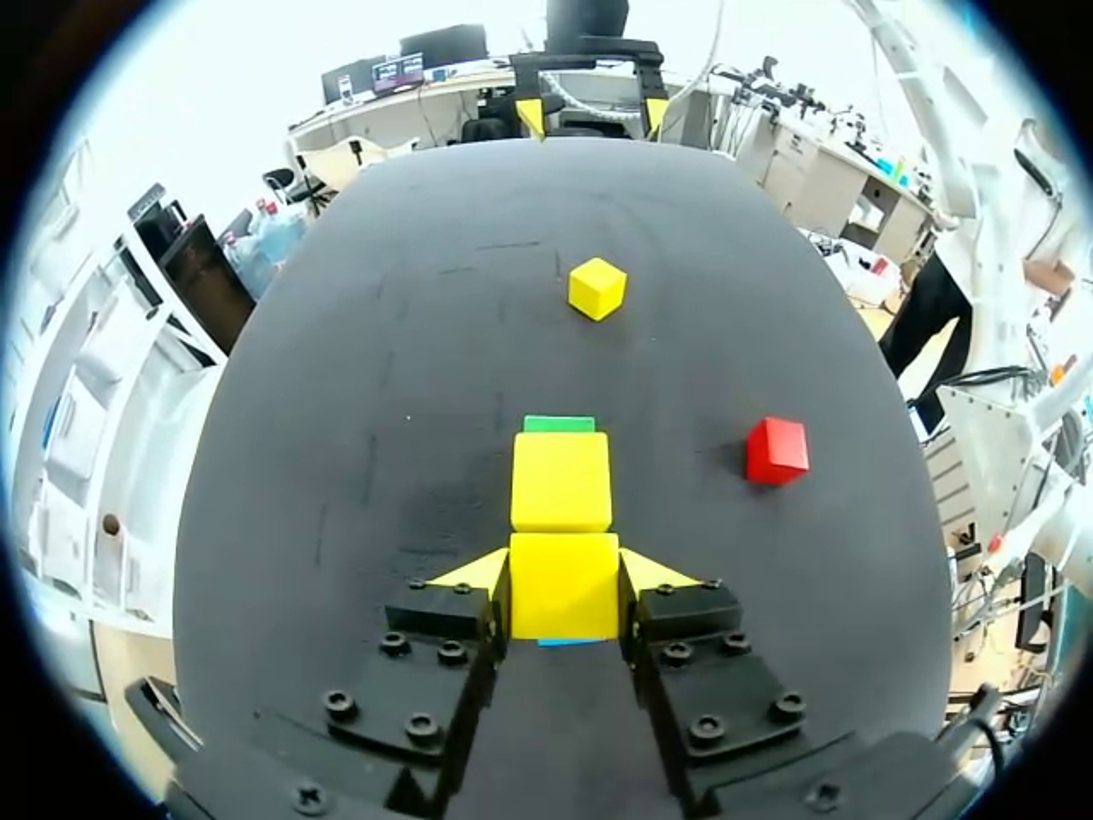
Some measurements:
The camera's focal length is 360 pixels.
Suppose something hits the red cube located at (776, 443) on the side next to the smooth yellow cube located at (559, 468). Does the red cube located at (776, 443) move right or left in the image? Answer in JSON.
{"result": "right"}
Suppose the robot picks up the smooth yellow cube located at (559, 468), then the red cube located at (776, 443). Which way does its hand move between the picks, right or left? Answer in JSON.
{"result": "right"}
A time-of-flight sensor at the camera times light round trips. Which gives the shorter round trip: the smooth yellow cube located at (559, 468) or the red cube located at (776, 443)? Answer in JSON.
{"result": "the smooth yellow cube"}
